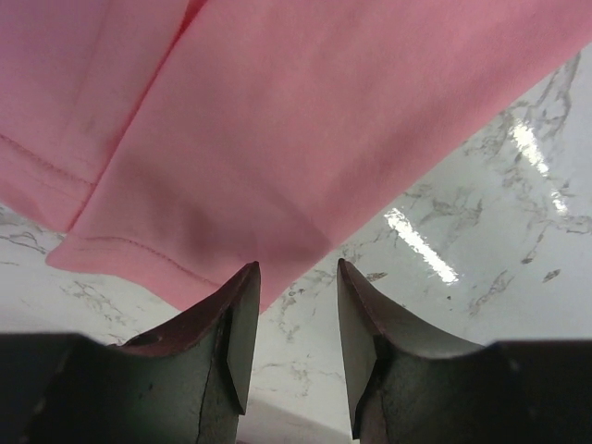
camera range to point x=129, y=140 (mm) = 119
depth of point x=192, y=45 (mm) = 105
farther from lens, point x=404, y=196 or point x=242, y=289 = point x=404, y=196
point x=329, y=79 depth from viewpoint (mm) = 121
